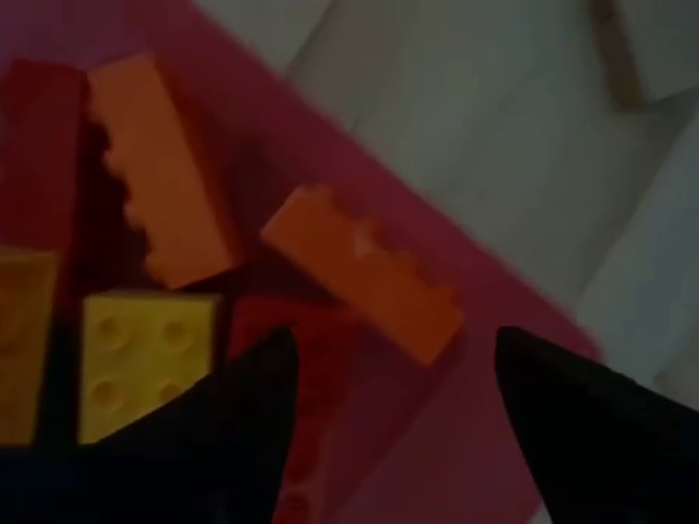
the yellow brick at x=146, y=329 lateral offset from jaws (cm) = 6.5 to the left
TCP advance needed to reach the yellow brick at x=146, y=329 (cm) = 1.1
